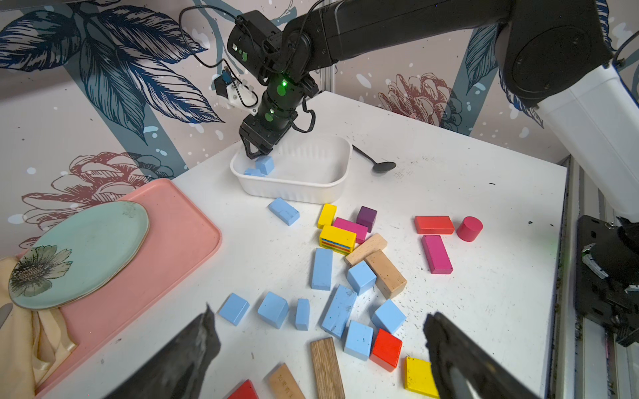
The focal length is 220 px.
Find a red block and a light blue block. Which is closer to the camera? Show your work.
Red block: pixel (384, 355), depth ~ 26.3 cm
Light blue block: pixel (333, 325), depth ~ 29.9 cm
Depths: 26.3 < 29.9
Closer to the camera: red block
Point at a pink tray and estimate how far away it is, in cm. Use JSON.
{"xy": [183, 240], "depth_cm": 41.3}
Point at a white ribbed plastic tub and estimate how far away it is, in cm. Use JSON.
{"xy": [311, 158], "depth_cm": 56.2}
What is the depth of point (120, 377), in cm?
28.2
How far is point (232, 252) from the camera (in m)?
0.396
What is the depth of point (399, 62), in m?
0.673
